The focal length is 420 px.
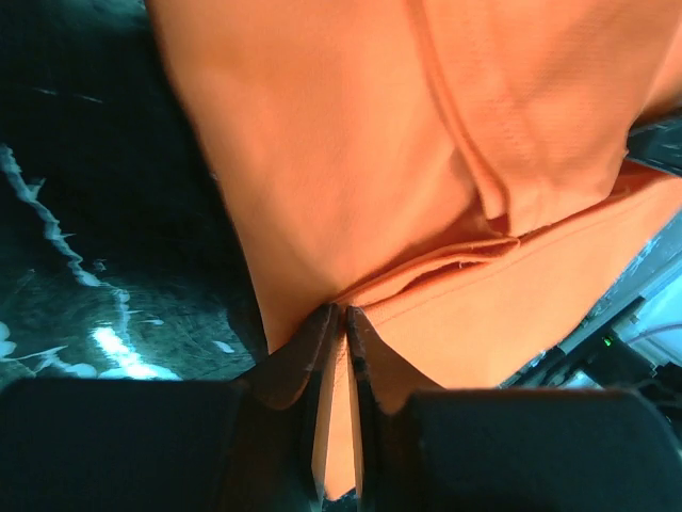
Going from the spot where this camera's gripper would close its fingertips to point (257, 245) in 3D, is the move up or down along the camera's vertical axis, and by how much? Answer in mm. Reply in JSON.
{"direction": "up", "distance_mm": 23}

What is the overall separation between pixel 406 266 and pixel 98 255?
0.096m

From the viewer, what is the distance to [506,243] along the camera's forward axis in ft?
0.527

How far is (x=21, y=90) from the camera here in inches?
2.65

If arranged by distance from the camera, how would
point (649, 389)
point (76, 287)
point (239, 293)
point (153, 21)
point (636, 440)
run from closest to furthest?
1. point (636, 440)
2. point (153, 21)
3. point (76, 287)
4. point (239, 293)
5. point (649, 389)

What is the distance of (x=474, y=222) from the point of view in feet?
0.501

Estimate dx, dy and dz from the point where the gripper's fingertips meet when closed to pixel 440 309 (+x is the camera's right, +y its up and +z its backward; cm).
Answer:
(4.4, -0.2, -2.9)

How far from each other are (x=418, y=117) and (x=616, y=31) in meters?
0.068

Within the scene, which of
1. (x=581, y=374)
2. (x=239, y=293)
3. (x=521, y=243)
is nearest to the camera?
(x=239, y=293)

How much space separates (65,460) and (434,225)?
12.9cm

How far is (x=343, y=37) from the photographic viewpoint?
0.090m

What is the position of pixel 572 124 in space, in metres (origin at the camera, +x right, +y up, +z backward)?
(0.073, 0.043, -0.131)

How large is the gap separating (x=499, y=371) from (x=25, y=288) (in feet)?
0.848

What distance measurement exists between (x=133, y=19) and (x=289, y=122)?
0.117ft

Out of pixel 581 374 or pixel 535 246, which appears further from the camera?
pixel 581 374

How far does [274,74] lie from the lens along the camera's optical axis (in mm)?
87

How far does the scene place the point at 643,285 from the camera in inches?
20.70

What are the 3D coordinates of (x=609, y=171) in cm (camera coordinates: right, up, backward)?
(9.8, 3.2, -15.1)

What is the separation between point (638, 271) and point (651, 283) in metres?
0.137

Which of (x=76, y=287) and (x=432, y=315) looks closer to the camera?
(x=76, y=287)

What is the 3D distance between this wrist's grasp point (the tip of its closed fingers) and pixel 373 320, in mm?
17

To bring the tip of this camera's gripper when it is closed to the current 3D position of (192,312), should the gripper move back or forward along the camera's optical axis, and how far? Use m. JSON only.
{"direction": "back", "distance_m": 0.032}

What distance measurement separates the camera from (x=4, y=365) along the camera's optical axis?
0.308ft

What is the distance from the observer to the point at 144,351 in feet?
0.379

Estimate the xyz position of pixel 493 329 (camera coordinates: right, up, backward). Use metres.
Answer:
(0.081, -0.037, -0.222)

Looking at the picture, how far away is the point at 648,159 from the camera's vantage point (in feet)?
0.629
